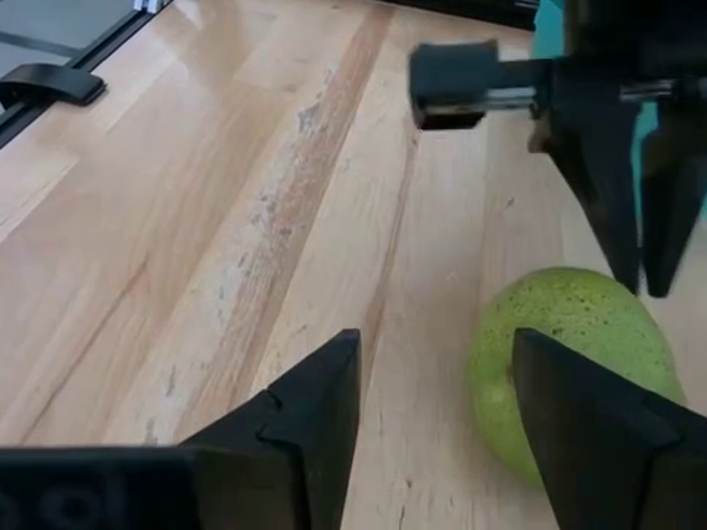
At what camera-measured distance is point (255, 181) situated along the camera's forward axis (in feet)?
0.927

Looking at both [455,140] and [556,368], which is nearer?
[556,368]

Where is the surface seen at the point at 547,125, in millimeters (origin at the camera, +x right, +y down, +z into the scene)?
(73, -53, 175)

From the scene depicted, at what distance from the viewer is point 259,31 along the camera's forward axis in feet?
1.306

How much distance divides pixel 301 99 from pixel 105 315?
7.79 inches

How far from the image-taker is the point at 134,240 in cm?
24.8

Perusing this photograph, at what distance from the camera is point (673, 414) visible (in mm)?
62

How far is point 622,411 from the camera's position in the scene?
64mm

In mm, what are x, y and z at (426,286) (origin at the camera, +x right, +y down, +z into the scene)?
(38, 11, 241)

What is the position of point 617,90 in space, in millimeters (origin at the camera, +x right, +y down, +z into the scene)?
(92, -61, 160)

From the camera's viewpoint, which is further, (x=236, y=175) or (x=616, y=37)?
(x=236, y=175)

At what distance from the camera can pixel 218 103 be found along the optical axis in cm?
32.9

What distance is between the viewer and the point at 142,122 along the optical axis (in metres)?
0.309

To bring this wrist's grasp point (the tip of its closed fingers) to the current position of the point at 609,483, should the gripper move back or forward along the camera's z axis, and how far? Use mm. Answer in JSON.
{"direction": "back", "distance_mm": 44}

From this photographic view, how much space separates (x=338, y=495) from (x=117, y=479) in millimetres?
53

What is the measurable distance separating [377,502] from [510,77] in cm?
16.2

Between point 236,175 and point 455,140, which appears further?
point 455,140

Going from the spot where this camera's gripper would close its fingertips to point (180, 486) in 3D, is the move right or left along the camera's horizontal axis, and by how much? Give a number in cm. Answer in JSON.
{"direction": "left", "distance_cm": 3.2}

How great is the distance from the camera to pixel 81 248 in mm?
243

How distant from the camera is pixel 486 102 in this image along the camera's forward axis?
16.7 centimetres

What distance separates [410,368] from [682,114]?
5.73 inches

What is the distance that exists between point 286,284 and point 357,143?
122 millimetres

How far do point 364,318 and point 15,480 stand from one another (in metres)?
0.192

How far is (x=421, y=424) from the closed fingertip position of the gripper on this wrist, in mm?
99

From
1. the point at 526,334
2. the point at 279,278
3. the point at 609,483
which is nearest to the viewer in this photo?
the point at 609,483

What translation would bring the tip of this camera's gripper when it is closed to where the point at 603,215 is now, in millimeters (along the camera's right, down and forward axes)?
(77, -38, 68)

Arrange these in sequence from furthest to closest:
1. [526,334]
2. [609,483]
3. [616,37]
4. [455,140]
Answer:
[455,140] > [616,37] > [526,334] > [609,483]
